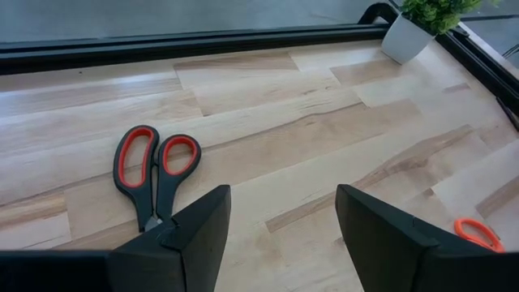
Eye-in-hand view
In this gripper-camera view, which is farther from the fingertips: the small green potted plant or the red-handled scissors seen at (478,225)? the small green potted plant
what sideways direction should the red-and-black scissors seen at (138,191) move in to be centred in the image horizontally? right
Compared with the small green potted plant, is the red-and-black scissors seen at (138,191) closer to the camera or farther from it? closer
